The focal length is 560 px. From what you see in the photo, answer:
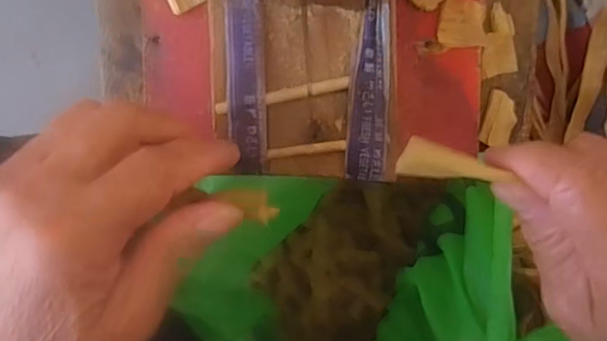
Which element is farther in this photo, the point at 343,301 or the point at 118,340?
the point at 343,301

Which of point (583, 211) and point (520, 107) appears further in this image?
point (520, 107)

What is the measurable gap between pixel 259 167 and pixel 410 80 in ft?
0.282

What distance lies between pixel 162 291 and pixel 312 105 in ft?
0.358

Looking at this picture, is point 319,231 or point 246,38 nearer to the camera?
point 246,38

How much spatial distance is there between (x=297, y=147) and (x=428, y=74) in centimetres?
7.6

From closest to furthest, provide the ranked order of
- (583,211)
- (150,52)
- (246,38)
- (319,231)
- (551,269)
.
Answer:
(583,211), (551,269), (246,38), (150,52), (319,231)

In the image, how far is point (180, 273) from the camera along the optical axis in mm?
211

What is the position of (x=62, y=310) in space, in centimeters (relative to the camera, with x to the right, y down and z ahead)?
(-8.3, 4.8, 19.0)

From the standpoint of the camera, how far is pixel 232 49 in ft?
0.854

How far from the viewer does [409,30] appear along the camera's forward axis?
0.269 metres

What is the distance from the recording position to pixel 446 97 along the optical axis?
27.5 centimetres

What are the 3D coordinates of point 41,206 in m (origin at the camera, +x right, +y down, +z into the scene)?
(-0.090, 0.012, 0.190)

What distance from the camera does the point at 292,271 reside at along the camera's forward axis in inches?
21.97

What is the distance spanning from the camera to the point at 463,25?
263mm

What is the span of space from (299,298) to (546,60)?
0.371 m

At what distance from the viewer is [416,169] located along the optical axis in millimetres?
211

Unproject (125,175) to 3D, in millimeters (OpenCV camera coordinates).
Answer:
(-63, 2, 196)

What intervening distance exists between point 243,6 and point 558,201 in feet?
0.519

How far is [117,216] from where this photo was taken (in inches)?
7.56

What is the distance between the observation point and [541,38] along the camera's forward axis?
1.997 feet

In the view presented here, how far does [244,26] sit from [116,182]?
102 millimetres

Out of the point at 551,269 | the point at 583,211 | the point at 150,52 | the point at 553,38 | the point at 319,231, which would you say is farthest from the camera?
the point at 553,38
